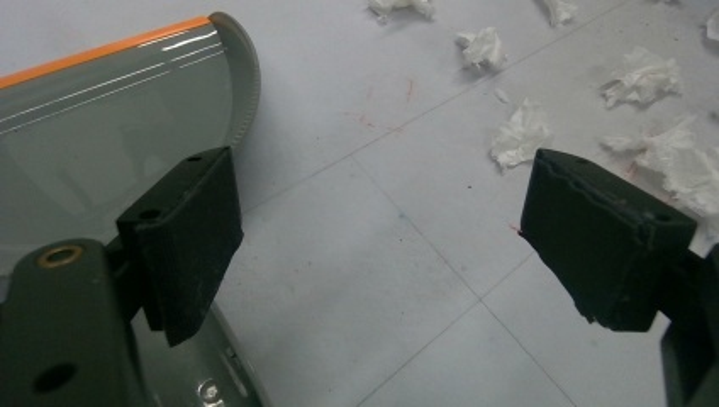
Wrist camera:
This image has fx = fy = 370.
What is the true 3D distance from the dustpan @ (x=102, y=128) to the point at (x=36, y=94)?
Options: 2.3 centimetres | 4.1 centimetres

4.1 centimetres

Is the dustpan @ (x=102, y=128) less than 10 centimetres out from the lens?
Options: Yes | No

No

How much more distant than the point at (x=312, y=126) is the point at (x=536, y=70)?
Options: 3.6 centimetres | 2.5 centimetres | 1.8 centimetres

3.6 centimetres

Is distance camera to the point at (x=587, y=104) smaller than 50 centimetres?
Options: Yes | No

Yes

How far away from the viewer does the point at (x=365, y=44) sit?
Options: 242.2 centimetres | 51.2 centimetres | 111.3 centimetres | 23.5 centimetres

23.5 centimetres

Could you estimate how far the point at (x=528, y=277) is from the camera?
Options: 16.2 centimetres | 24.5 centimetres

16.2 centimetres

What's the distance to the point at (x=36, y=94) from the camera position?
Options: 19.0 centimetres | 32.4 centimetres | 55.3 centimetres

19.0 centimetres

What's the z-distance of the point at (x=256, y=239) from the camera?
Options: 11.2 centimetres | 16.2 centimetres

16.2 centimetres

